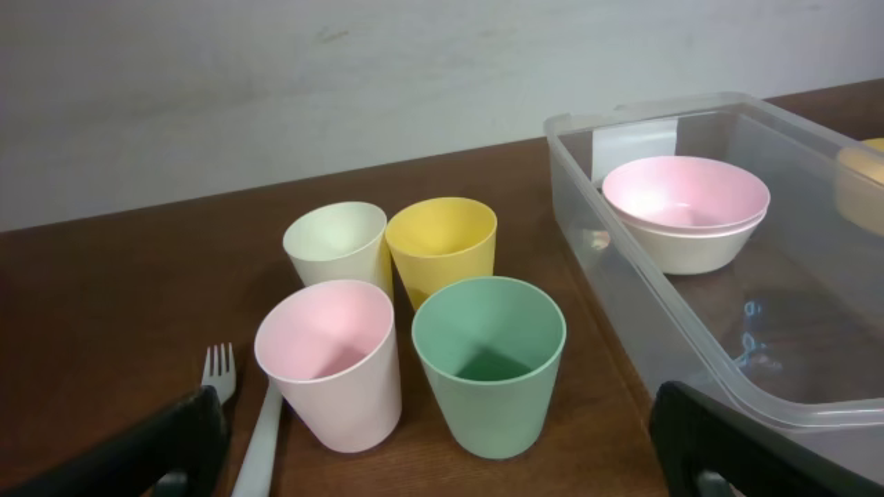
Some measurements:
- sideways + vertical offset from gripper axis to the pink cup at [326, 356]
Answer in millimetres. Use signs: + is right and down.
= (-75, 116)
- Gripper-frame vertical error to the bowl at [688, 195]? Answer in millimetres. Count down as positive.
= 58
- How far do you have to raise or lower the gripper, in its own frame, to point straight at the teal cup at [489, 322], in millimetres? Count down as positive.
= 85
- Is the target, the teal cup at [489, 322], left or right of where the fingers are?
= right
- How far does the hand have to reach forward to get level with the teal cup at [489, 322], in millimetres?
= 151
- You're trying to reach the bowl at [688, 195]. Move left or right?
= right
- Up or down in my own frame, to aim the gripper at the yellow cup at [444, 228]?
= down
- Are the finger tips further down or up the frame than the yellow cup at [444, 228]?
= Down.
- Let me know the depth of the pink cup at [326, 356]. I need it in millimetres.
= 287
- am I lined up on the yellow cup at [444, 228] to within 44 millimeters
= No.
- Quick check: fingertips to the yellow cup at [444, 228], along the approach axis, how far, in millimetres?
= 247
